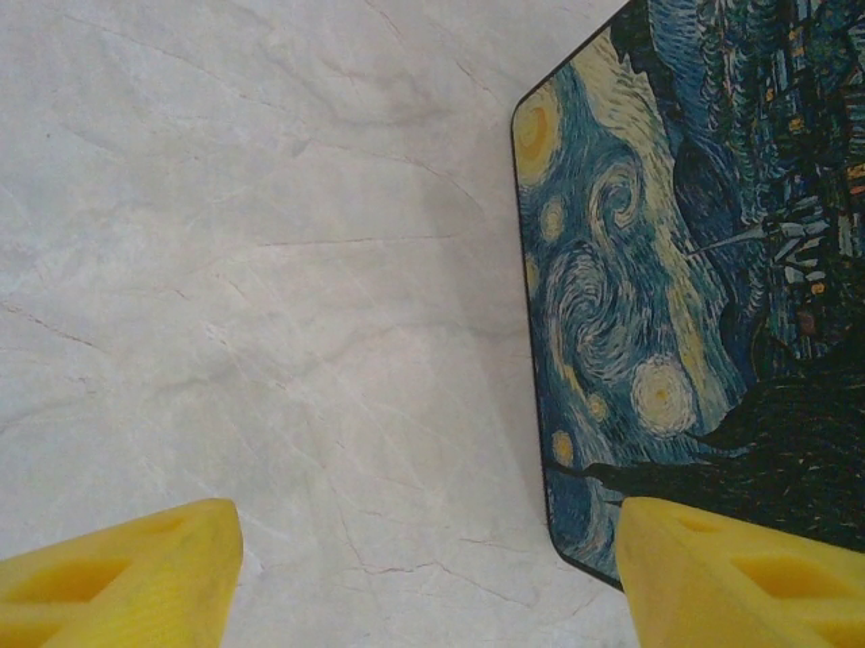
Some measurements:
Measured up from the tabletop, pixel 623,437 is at 6.7 cm.
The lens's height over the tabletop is 25.2 cm.
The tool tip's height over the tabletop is 16.2 cm.
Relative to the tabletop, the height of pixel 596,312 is 5.8 cm.
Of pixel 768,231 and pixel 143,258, pixel 768,231 is higher.
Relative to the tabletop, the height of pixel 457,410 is 0.0 cm.
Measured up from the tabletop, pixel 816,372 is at 14.8 cm.
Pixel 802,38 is 15.5 cm above the tabletop.
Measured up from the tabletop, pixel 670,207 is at 10.4 cm.
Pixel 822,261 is 15.4 cm above the tabletop.
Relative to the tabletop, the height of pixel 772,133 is 14.4 cm.
